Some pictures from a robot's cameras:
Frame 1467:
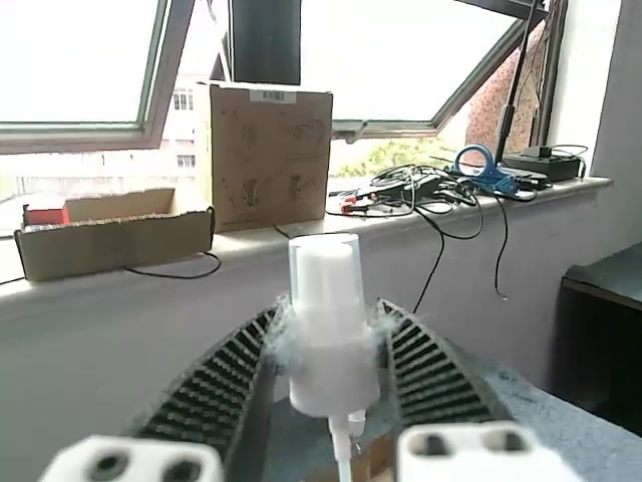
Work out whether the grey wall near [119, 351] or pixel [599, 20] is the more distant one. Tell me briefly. I'd go with pixel [599, 20].
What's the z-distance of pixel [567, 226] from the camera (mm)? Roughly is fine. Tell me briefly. Approximately 1188 mm.
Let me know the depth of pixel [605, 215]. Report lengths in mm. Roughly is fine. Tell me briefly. 1327 mm or so.
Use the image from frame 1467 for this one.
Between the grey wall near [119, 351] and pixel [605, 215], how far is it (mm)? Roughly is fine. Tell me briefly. It's about 1345 mm.
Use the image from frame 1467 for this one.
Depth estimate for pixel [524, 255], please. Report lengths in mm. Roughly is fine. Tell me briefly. Looks like 1082 mm.
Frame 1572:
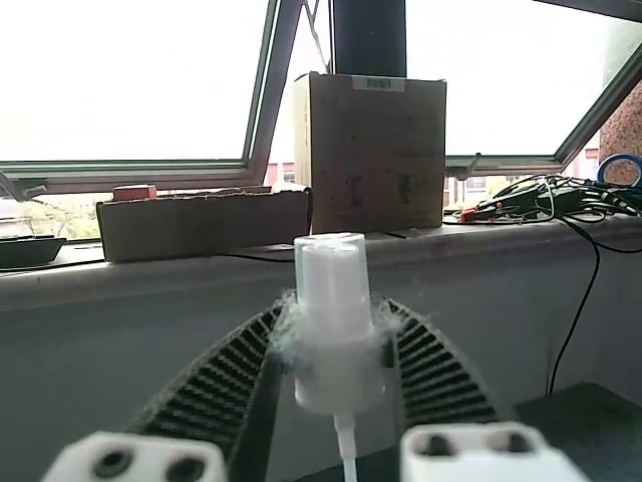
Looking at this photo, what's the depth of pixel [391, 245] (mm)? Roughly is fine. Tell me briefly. 506 mm, roughly.
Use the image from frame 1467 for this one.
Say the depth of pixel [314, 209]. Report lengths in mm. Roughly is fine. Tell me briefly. 682 mm, roughly.
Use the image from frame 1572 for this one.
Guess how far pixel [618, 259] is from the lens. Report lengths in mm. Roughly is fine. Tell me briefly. Roughly 709 mm from the viewpoint.
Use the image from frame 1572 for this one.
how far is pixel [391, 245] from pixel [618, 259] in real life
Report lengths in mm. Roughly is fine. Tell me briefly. Looks like 435 mm.
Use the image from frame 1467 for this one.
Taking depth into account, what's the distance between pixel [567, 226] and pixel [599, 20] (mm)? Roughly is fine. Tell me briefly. It comes to 516 mm.
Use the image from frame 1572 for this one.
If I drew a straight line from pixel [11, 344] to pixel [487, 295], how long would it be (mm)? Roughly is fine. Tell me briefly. It's about 532 mm.
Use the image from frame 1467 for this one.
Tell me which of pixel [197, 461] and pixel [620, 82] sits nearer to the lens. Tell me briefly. Pixel [197, 461].
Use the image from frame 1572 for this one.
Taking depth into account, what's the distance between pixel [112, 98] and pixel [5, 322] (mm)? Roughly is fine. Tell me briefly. They're about 482 mm apart.
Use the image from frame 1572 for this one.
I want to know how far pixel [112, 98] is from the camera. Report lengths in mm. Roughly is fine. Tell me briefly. It's 745 mm away.
